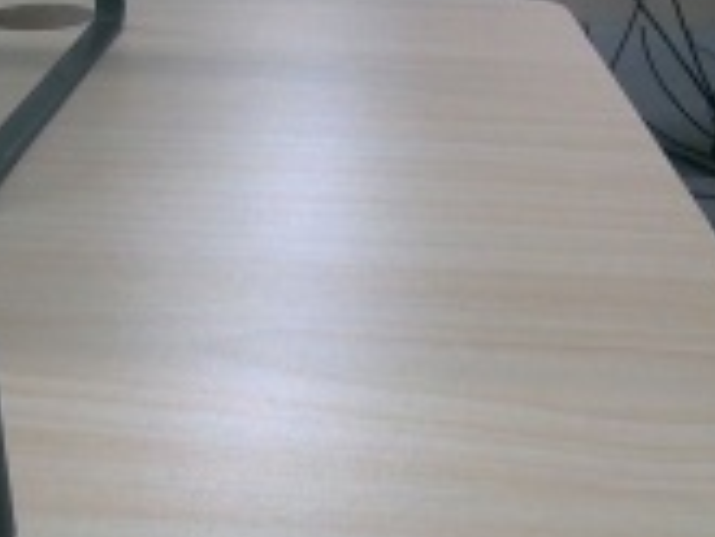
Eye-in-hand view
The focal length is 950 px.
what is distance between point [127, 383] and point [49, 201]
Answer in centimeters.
Approx. 8.9 centimeters.
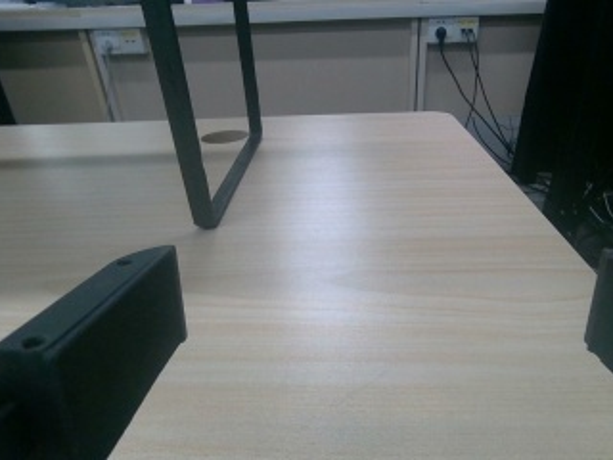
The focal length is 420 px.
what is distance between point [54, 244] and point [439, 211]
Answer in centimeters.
Approx. 22.1 centimeters.
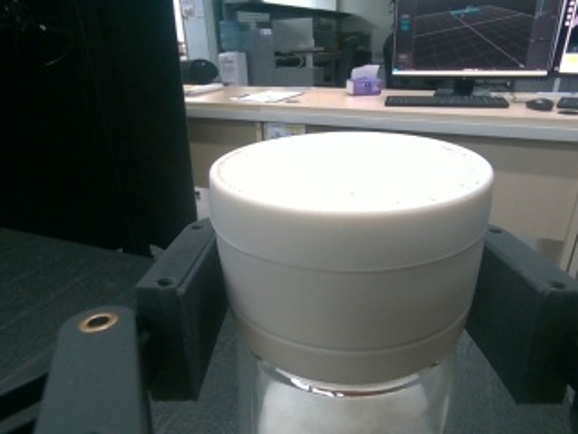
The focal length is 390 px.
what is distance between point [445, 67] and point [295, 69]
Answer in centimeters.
Approx. 194.7 centimeters.
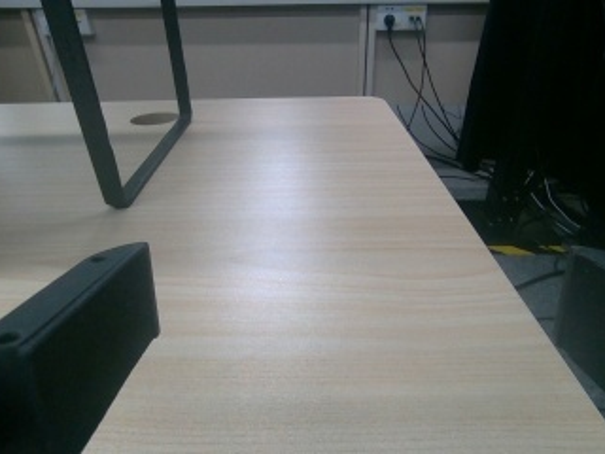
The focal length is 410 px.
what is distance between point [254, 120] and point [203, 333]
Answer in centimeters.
Approx. 28.8 centimeters.
